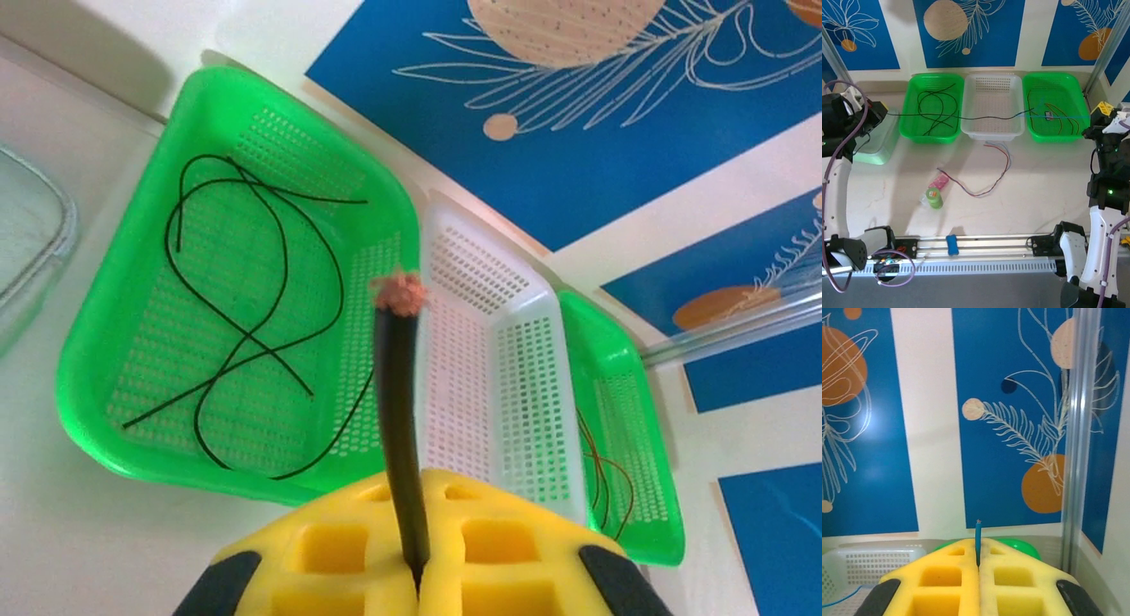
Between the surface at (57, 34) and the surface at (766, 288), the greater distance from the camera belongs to the surface at (766, 288).
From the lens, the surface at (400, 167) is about 23.0 inches away.
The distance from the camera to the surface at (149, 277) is 16.7 inches.
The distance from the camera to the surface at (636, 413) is 32.6 inches.
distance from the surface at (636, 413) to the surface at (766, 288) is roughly 11.1 inches
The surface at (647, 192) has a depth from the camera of 24.3 inches.
